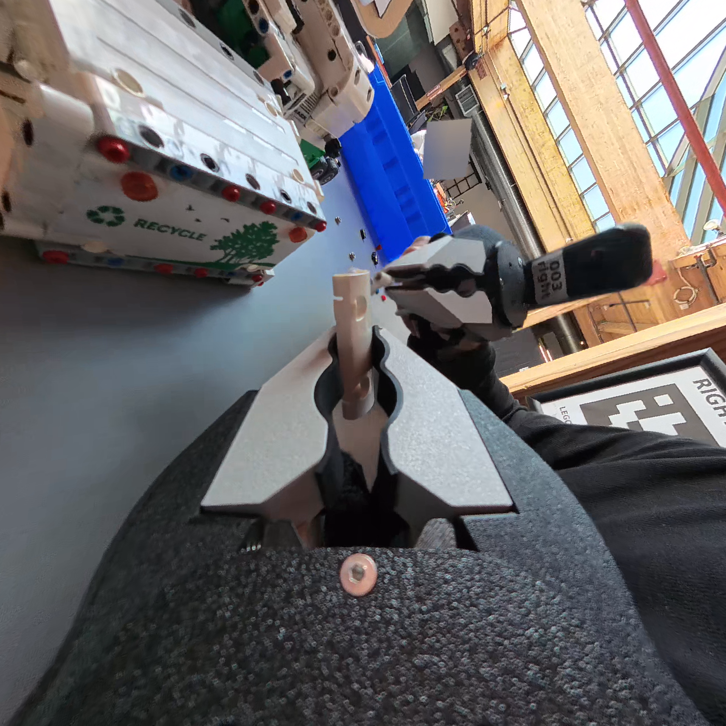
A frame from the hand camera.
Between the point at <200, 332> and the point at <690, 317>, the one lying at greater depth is the point at <690, 317>.
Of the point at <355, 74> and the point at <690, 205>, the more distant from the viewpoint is the point at <690, 205>.
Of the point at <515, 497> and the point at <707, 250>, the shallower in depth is the point at <515, 497>.
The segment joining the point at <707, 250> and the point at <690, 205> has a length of 181.7cm.
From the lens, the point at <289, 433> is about 8.1cm away.
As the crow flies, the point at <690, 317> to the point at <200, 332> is 105.1cm.
